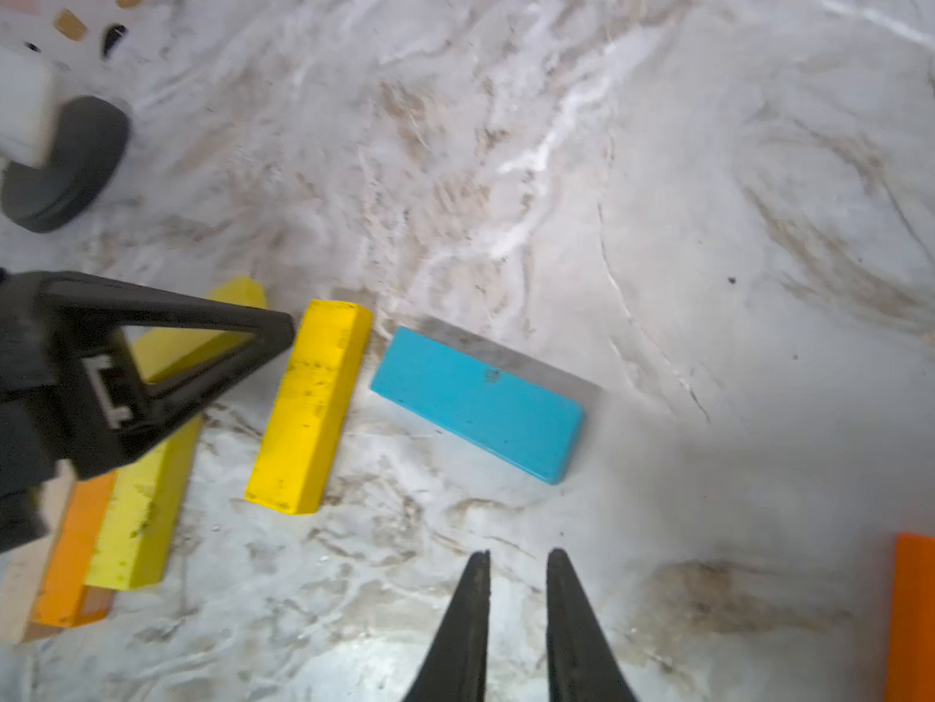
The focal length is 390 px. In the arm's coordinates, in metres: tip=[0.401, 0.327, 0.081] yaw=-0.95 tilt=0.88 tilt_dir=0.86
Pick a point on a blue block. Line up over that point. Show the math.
Blue block: pixel (497, 410)
Going straight down, the gripper lands at: (562, 556)
Error right in the image ≈ -0.020 m
Error up in the image ≈ 0.048 m
Image right, in the arm's axes = (cos(yaw), sin(yaw)) = (cos(-0.95), sin(-0.95)) = (0.582, -0.813)
Image up, in the arm's axes = (-sin(yaw), cos(yaw)) = (0.813, 0.582)
Move = error right * image right + error up * image up = -0.020 * (0.582, -0.813) + 0.048 * (0.813, 0.582) = (0.027, 0.044) m
New position = tip + move = (0.401, 0.327) + (0.027, 0.044) = (0.428, 0.371) m
Length of the move = sqrt(0.027^2 + 0.044^2) = 0.052 m
Lined up before the move (within 0.02 m)? 0.052 >= 0.02, so no
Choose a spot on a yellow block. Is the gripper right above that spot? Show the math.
Yellow block: pixel (318, 384)
Going straight down, the gripper lands at: (562, 556)
Error right in the image ≈ -0.105 m
Error up in the image ≈ 0.064 m
Image right, in the arm's axes = (cos(yaw), sin(yaw)) = (cos(-0.95), sin(-0.95)) = (0.582, -0.813)
Image up, in the arm's axes = (-sin(yaw), cos(yaw)) = (0.813, 0.582)
Move = error right * image right + error up * image up = -0.105 * (0.582, -0.813) + 0.064 * (0.813, 0.582) = (-0.009, 0.123) m
New position = tip + move = (0.401, 0.327) + (-0.009, 0.123) = (0.392, 0.450) m
Length of the move = sqrt((-0.009)^2 + 0.123^2) = 0.123 m
Lined up (within 0.02 m)? 0.123 >= 0.02, so no
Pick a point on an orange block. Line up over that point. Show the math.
Orange block: pixel (72, 603)
Going straight down, the gripper lands at: (562, 556)
Error right in the image ≈ -0.226 m
Error up in the image ≈ -0.023 m
Image right, in the arm's axes = (cos(yaw), sin(yaw)) = (cos(-0.95), sin(-0.95)) = (0.582, -0.813)
Image up, in the arm's axes = (-sin(yaw), cos(yaw)) = (0.813, 0.582)
Move = error right * image right + error up * image up = -0.226 * (0.582, -0.813) + (-0.023) * (0.813, 0.582) = (-0.150, 0.170) m
New position = tip + move = (0.401, 0.327) + (-0.150, 0.170) = (0.251, 0.497) m
Length of the move = sqrt((-0.150)^2 + 0.170^2) = 0.227 m
Lined up before the move (within 0.02 m)? 0.227 >= 0.02, so no
